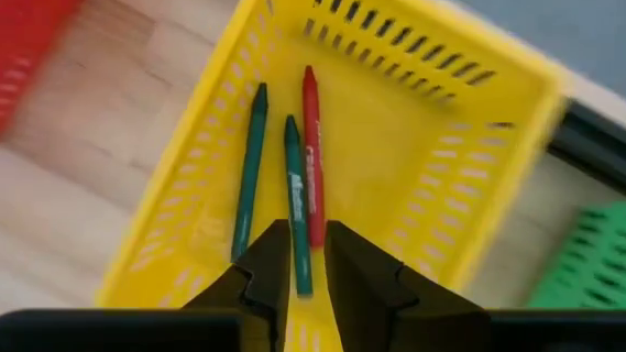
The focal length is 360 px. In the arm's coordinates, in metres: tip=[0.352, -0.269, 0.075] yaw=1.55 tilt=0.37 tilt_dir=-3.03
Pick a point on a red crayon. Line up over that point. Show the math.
Red crayon: at (311, 149)
Spot straight below the gripper: (304, 211)
Gap right in the image: about 0.003 m
Gap up in the image: about 0.030 m
Image right, in the arm's axes = (cos(yaw), sin(yaw)) = (cos(1.55), sin(1.55)) = (0.021, 1.000)
Image up, in the arm's axes = (-sin(yaw), cos(yaw)) = (-1.000, 0.021)
Move = gap right * image right + gap up * image up = 0.003 * (0.021, 1.000) + 0.030 * (-1.000, 0.021) = (-0.030, 0.004) m
Target = tip + move = (0.352, -0.269) + (-0.030, 0.004) = (0.322, -0.265) m
Distance to move = sqrt((-0.030)^2 + 0.004^2) = 0.030 m
Lined up before the move (within 0.02 m)? 0.030 >= 0.02, so no
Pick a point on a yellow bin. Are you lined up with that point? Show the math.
Yellow bin: at (412, 149)
Spot straight below the gripper: (304, 211)
Gap right in the image: about 0.053 m
Gap up in the image: about 0.030 m
Image right, in the arm's axes = (cos(yaw), sin(yaw)) = (cos(1.55), sin(1.55)) = (0.021, 1.000)
Image up, in the arm's axes = (-sin(yaw), cos(yaw)) = (-1.000, 0.021)
Move = gap right * image right + gap up * image up = 0.053 * (0.021, 1.000) + 0.030 * (-1.000, 0.021) = (-0.029, 0.054) m
Target = tip + move = (0.352, -0.269) + (-0.029, 0.054) = (0.323, -0.215) m
Distance to move = sqrt((-0.029)^2 + 0.054^2) = 0.061 m
Lined up (within 0.02 m)? 0.061 >= 0.02, so no
